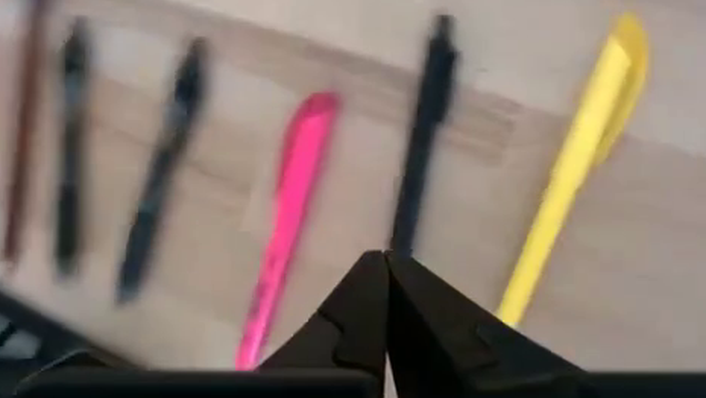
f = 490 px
How far is it from pixel (x=375, y=117) over to the pink highlighter at (x=289, y=205)?
(A) 9.5cm
(B) 1.7cm
(C) 5.4cm
(D) 3.1cm
Answer: C
Which sits further from the lens, the pink highlighter at (x=289, y=205) or pixel (x=99, y=246)?
(A) pixel (x=99, y=246)
(B) the pink highlighter at (x=289, y=205)
Answer: A
Estimate the real-world distance between pixel (x=99, y=246) and pixel (x=527, y=146).
(A) 5.8cm
(B) 11.1cm
(C) 21.4cm
Answer: C
